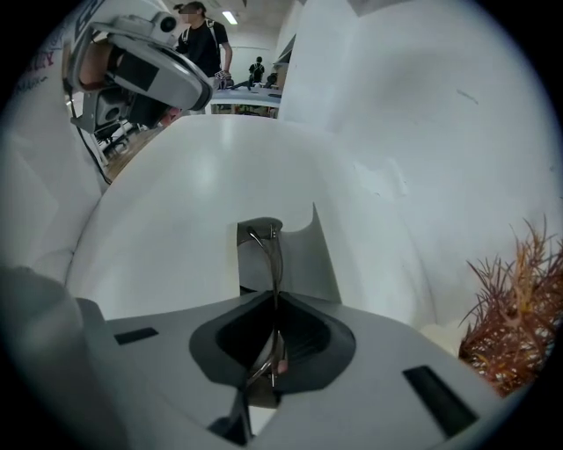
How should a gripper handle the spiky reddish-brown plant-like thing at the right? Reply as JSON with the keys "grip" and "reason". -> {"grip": "light and slow", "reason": "its thin strands could bend or break"}
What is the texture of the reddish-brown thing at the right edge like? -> Spiky, with thin branching strands
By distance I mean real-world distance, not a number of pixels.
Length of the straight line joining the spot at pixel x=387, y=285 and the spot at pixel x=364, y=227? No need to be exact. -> Just about 9cm.
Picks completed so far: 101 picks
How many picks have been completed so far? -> 101 picks
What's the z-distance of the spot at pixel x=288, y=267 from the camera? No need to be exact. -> Roughly 14cm from the viewpoint.
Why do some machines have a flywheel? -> A flywheel stores rotational energy and helps keep the machine's speed steady.
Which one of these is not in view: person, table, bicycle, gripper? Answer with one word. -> Bicycle
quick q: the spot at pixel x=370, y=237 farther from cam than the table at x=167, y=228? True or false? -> true
